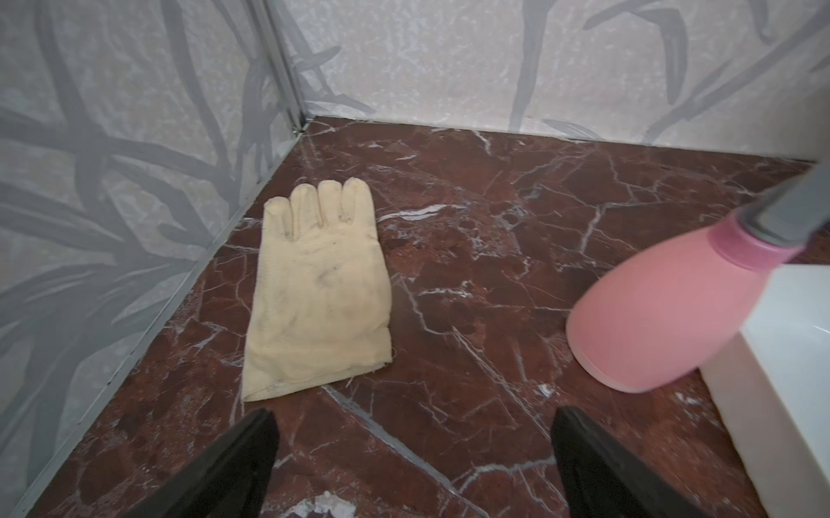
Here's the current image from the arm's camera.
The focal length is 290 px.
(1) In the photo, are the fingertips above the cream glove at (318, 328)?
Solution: No.
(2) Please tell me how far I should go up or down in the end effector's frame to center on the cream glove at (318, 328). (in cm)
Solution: Go 9.5 cm down.
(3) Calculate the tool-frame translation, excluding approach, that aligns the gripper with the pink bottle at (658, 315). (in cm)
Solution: It's 15.6 cm to the right and 2.7 cm down in the gripper's frame.
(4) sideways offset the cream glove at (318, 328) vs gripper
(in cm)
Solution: 9.1 cm to the left.
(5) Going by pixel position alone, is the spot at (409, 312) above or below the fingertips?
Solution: The spot at (409, 312) appears above the fingertips in the picture.
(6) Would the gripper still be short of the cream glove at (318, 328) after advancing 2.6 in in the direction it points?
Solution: yes
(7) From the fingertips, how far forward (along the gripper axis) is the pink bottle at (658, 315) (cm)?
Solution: About 8.6 cm, forward only.
